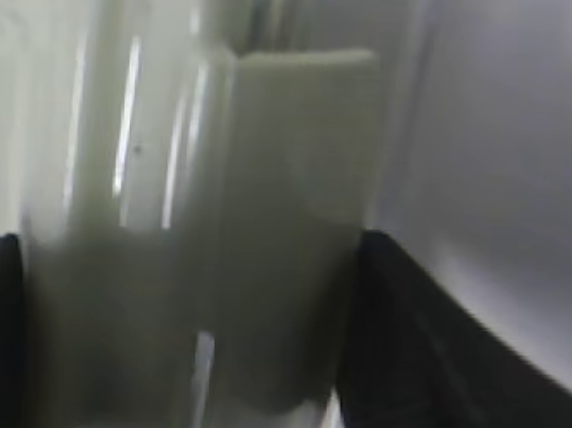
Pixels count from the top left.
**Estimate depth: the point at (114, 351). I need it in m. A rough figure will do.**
0.10 m

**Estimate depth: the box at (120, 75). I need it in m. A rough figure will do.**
0.09 m

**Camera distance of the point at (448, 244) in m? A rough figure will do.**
0.14 m

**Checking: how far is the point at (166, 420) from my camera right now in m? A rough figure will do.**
0.10 m

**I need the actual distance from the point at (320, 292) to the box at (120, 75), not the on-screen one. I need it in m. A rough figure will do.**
0.04 m

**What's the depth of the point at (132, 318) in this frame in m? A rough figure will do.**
0.10 m

